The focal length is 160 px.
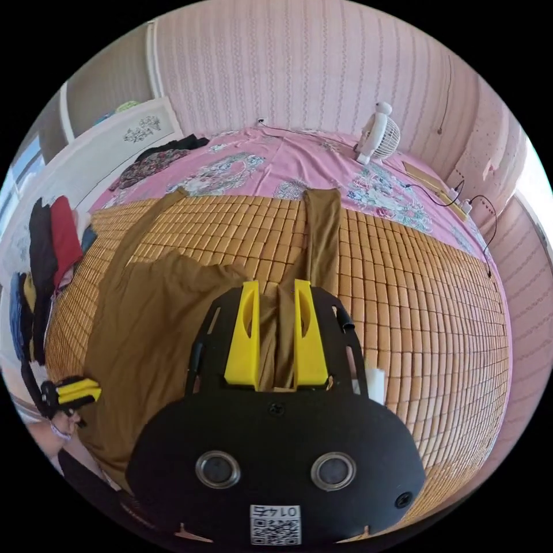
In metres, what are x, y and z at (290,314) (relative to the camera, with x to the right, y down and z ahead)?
(0.017, 0.047, 0.225)

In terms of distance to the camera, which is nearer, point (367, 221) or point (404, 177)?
point (367, 221)

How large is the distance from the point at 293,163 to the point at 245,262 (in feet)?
1.492

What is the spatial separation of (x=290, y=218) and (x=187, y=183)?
0.414 m

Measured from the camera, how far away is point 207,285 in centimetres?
24.9

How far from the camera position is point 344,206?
1.157ft

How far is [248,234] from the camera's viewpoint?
0.994 feet

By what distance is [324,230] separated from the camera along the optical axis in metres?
0.301

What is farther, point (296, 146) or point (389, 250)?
point (296, 146)

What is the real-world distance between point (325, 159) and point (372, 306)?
0.586 metres

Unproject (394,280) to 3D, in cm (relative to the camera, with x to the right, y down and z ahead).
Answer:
(21.1, -0.2, 24.8)

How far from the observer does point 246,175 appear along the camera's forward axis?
0.441m

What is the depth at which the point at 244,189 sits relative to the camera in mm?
394

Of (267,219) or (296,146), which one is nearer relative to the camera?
(267,219)

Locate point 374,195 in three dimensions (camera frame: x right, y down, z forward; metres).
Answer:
(0.284, -0.253, 0.390)

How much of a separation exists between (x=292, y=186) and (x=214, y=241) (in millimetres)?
263

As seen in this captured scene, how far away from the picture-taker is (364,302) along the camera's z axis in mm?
231

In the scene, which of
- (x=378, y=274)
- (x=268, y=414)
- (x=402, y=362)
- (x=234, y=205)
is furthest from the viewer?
(x=234, y=205)

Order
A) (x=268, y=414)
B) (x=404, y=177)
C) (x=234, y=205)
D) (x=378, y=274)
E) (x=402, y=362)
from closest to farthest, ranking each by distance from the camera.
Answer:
(x=268, y=414), (x=402, y=362), (x=378, y=274), (x=234, y=205), (x=404, y=177)

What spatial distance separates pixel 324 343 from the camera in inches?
2.81

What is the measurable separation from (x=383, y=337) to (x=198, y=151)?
1.103 metres

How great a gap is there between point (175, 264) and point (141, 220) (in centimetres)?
26.2

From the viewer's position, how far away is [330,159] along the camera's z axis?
0.518 meters
